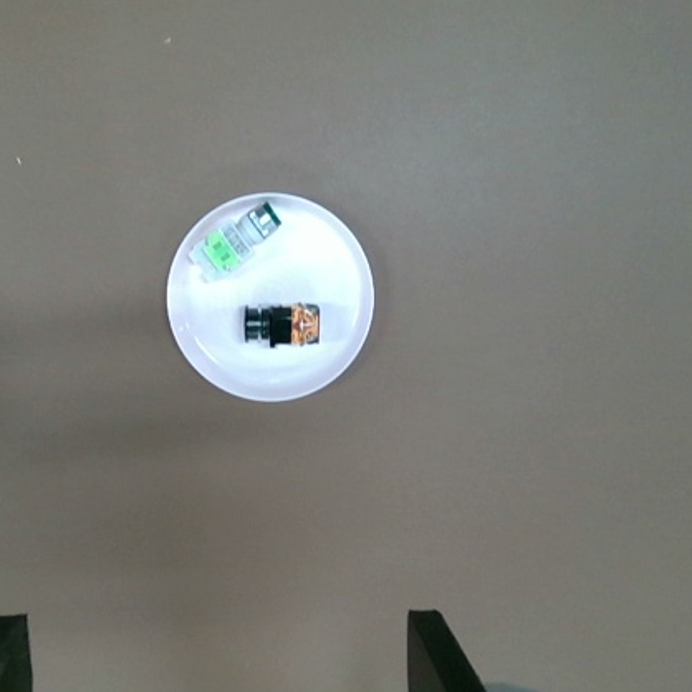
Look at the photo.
How much left-right adjustment before the fingers are lined up with the plate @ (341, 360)? A rough figure will do.
right by 4 inches

Before approaching the switch, how far must I move horizontally and vertically to be lined up? A rough figure will do.
right by 1 inch, up by 3 inches

In gripper-forward terms, how far away is the plate from the tips? A rough figure will do.
~17 inches

distance camera the switch
A rough figure will do.
~22 inches

In the robot's wrist image, does the tool tip move up or down to aim at the plate?
up

